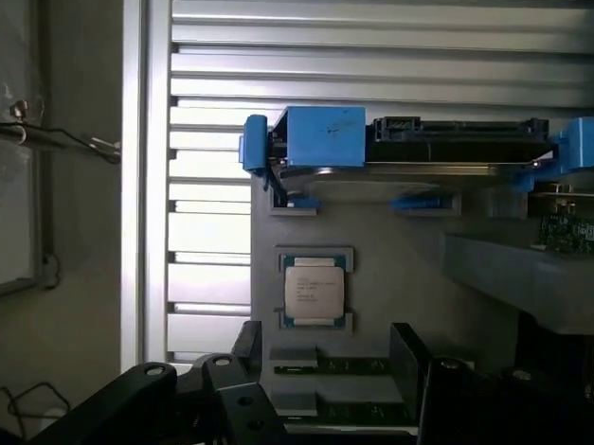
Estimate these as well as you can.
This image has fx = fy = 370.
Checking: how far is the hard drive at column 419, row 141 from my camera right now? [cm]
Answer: 12.8 cm
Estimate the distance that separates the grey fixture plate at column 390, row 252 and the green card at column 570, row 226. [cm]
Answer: 11.2 cm
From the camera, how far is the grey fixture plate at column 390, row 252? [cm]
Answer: 27.7 cm
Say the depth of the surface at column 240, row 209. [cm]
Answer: 28.6 cm
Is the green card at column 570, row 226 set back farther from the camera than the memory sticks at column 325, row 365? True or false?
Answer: False
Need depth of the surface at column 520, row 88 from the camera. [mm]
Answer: 280 mm
